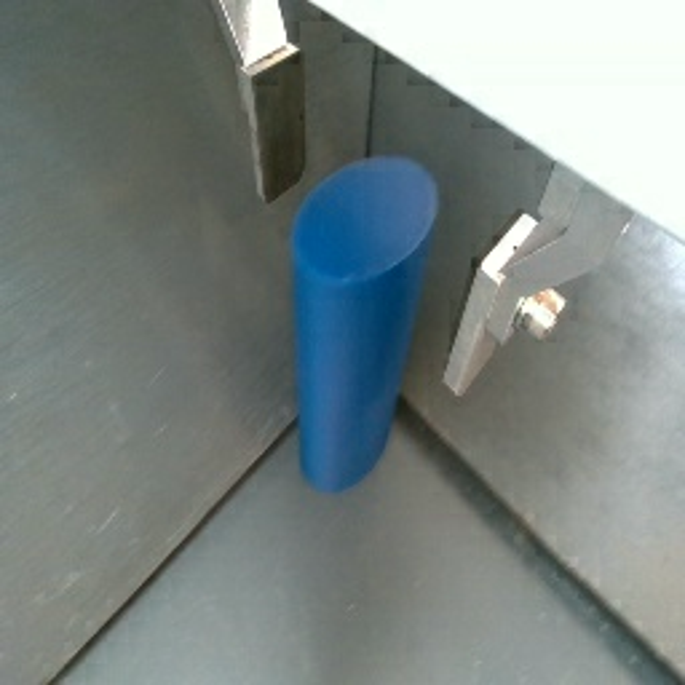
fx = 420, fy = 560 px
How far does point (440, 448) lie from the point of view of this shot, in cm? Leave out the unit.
20.4

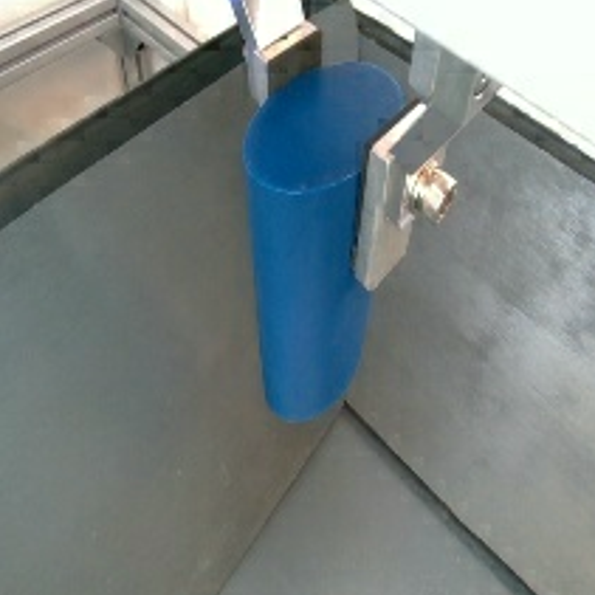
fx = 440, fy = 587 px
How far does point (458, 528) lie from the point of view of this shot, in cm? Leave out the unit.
32.9

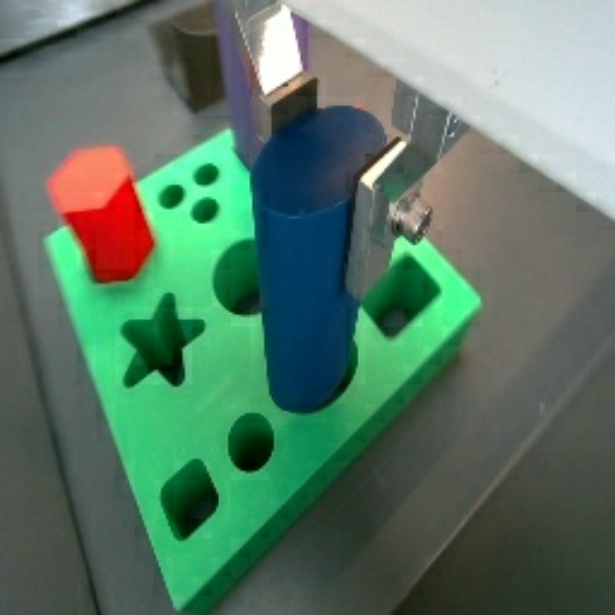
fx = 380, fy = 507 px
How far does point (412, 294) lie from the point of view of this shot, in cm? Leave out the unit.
29.2

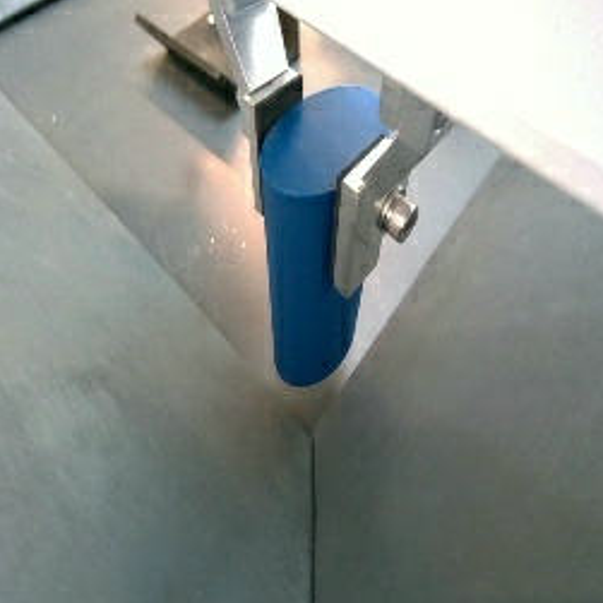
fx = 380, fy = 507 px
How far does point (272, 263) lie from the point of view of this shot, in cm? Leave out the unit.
14.3

